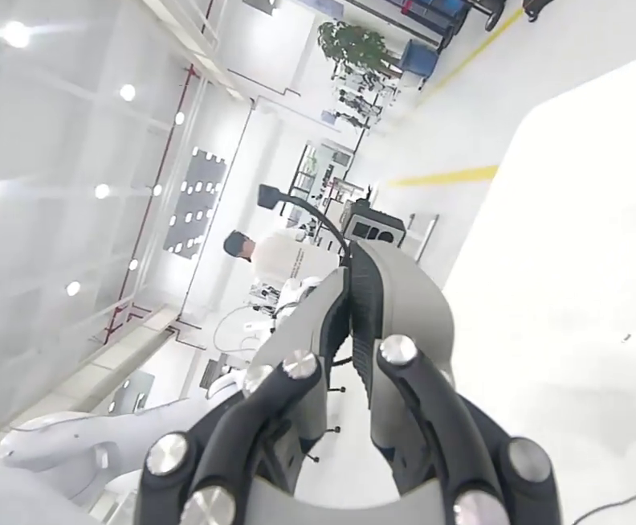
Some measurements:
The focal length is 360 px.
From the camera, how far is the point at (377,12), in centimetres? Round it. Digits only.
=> 453
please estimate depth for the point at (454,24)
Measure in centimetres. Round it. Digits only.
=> 433
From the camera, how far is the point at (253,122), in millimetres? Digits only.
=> 7149
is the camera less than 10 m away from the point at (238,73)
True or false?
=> True
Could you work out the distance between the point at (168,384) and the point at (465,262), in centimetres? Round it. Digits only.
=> 756
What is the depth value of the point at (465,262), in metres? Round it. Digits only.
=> 0.77
